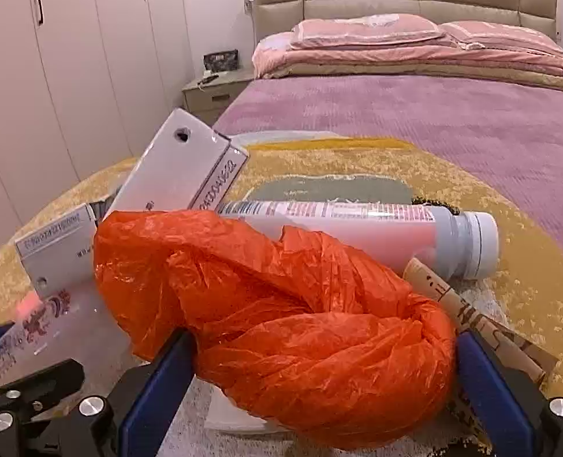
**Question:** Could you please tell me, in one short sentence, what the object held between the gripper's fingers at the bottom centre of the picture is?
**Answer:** It is a crumpled plastic bag.

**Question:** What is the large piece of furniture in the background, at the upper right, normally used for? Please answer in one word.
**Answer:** Sleeping

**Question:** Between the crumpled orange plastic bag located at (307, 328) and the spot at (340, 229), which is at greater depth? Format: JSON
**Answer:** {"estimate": "spot at (340, 229)"}

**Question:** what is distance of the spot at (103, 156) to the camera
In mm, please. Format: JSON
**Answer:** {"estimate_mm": 1417}

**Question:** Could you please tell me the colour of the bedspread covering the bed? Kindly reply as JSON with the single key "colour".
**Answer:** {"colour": "purple"}

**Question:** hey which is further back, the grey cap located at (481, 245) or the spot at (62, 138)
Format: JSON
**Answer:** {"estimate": "spot at (62, 138)"}

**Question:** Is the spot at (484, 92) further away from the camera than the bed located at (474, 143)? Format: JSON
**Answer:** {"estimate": true}

